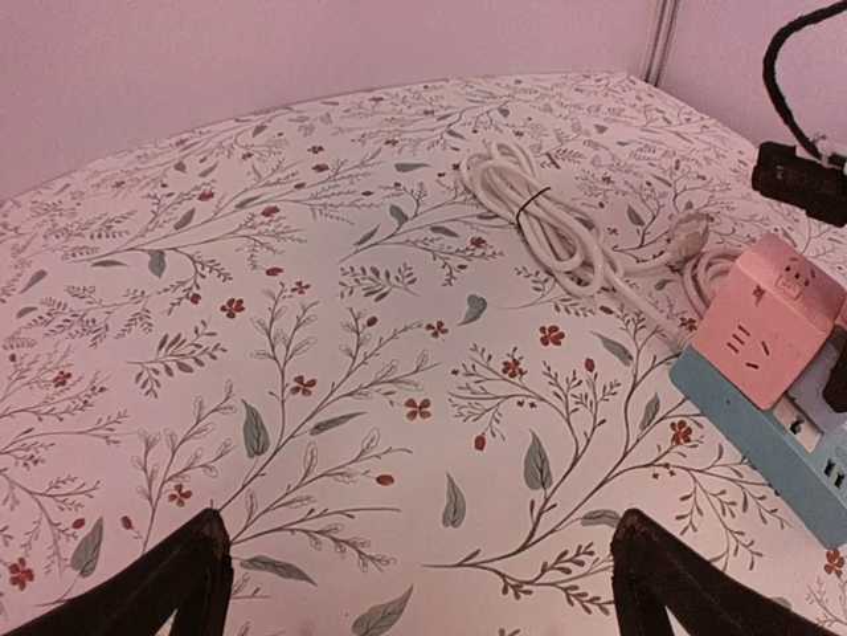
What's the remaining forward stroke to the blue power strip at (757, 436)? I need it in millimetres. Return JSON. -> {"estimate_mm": 84}
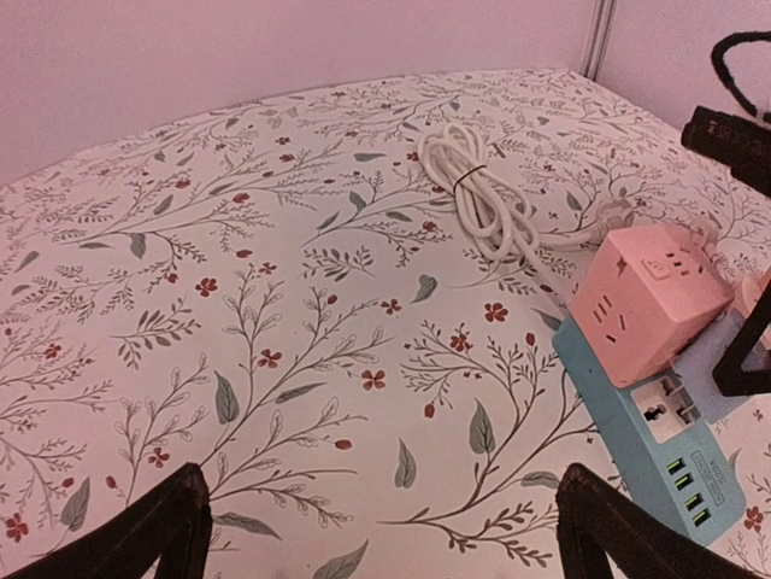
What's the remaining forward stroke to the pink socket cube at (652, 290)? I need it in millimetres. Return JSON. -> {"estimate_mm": 78}
